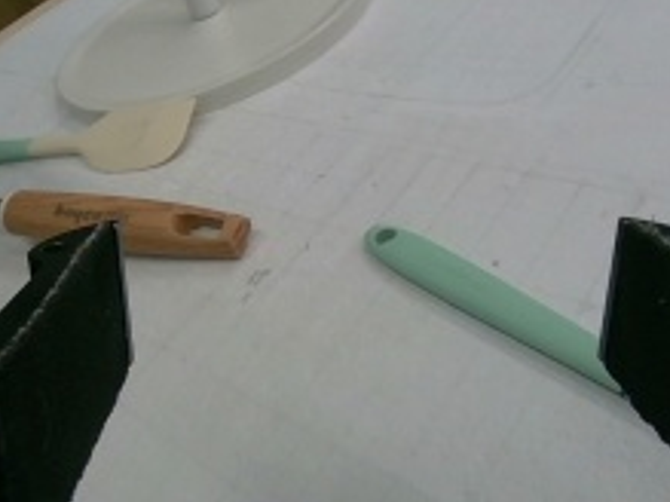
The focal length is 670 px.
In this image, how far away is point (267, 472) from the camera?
0.18m

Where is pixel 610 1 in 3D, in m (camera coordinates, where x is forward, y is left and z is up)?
(0.303, -0.124, 0.112)

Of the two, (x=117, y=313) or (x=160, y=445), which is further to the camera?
(x=160, y=445)

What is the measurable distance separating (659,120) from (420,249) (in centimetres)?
9.9

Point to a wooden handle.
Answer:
(123, 218)

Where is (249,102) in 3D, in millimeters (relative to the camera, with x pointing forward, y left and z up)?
(336, 44, 76)

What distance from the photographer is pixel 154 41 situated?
40.5 cm

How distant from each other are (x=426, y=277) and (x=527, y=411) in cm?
5.3

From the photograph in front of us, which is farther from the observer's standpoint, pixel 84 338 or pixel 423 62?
pixel 423 62

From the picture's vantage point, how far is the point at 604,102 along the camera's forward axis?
0.25 m

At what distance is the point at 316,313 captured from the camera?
22.0cm

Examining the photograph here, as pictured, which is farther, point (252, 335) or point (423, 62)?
point (423, 62)

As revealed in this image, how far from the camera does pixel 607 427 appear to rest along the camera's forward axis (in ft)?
0.55

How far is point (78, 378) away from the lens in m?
0.08

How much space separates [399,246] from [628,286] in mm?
126

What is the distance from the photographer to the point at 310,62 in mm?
347

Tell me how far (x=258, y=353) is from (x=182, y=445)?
0.121 ft

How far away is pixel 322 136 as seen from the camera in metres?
0.29
